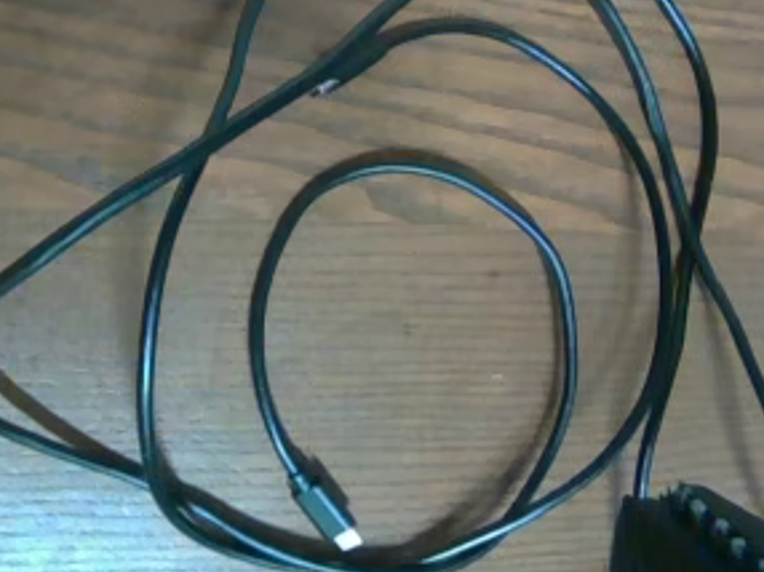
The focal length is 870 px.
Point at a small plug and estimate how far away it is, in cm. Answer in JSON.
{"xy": [316, 493], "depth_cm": 27.7}
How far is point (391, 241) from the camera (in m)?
0.295
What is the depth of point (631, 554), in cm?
9.1
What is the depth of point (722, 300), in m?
0.330
